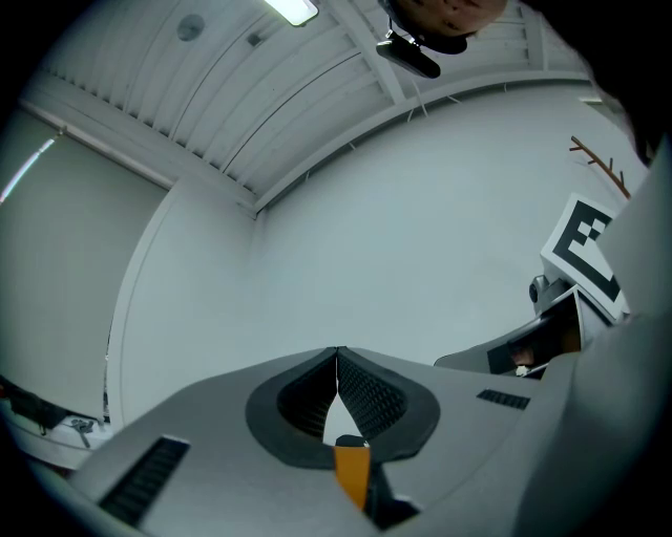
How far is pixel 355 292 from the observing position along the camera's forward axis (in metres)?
0.90

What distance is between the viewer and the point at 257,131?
1.20m

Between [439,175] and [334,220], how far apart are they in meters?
0.80

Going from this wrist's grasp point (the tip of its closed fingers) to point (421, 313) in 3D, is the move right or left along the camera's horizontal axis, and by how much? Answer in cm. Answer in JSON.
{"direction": "right", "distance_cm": 38.8}

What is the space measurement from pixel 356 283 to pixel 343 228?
435 millimetres

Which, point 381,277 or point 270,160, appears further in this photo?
point 270,160

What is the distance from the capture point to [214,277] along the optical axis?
1.32 m

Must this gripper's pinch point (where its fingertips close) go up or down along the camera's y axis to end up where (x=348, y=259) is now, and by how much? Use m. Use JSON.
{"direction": "up", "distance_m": 0.120}

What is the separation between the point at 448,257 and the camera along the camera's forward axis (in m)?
0.68

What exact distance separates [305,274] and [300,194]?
1.00 m

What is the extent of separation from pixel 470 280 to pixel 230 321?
1.82m

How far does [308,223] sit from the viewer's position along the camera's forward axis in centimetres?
136.2

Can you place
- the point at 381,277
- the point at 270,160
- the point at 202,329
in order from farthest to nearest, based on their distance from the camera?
the point at 270,160 → the point at 202,329 → the point at 381,277

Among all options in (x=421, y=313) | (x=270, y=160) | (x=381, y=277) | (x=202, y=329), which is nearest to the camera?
(x=421, y=313)

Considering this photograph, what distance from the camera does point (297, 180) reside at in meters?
1.73

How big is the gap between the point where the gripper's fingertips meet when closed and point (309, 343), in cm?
93.8

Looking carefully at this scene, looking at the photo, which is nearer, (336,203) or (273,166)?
(336,203)

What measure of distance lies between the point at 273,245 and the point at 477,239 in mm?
1636

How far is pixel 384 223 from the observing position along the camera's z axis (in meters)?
0.94

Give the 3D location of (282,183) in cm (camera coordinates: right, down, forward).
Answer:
(-60.8, -100.4, 164.5)

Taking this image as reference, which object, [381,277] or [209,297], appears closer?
[381,277]

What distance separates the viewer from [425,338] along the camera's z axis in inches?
24.50

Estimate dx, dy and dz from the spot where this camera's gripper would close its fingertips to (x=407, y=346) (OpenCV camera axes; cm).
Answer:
(32.1, 29.8, 54.0)

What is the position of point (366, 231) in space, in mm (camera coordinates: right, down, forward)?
(200, -250, 993)

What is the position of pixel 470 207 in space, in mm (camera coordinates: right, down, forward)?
(722, -337, 666)

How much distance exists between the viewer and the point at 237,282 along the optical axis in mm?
1510

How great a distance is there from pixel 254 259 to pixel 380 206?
1.41 m
